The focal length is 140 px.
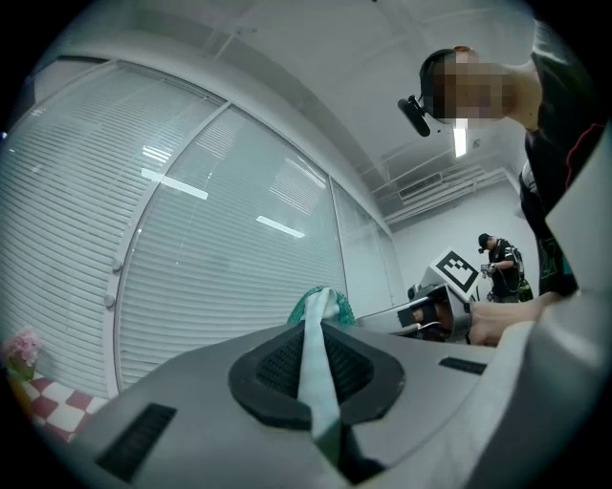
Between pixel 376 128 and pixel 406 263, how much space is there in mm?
2408

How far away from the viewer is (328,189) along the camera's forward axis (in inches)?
49.83

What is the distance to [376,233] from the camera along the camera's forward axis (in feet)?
6.391

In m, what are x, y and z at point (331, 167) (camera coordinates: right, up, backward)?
(0.255, 0.857, -1.432)

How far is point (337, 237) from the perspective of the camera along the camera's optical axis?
1.077 meters

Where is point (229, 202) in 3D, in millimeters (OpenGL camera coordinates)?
(-325, 184, -548)

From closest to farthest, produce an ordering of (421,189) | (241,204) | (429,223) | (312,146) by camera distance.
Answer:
(241,204) < (312,146) < (421,189) < (429,223)

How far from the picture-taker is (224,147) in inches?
23.35

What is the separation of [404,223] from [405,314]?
3.424 metres

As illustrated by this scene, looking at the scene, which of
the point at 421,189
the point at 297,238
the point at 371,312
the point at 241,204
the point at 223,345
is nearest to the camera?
the point at 223,345

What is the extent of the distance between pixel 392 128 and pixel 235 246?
254.1cm

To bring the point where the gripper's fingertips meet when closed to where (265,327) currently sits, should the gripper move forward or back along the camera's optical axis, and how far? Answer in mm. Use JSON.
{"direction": "forward", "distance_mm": 379}

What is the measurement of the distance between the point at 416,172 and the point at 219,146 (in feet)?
9.761

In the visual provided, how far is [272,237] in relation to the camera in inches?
25.73

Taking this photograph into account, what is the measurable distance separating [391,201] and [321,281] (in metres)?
2.839

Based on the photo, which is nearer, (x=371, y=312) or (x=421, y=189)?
(x=371, y=312)

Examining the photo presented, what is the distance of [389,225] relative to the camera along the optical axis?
119.00 inches

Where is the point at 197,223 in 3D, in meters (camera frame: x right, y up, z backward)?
(-0.385, 0.080, -0.431)

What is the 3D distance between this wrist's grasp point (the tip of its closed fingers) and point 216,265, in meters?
0.460

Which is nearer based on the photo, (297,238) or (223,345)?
(223,345)

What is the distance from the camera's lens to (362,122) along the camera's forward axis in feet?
5.199

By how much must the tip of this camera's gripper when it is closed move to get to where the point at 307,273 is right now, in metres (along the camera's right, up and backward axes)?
(-0.009, -0.086, -0.628)

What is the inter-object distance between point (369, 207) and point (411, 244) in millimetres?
1370

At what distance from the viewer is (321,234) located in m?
0.948

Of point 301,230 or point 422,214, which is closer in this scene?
point 301,230

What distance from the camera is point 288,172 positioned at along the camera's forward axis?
91.7 cm

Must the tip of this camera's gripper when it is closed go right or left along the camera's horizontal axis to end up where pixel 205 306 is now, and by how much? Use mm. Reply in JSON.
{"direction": "left", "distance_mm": 325}
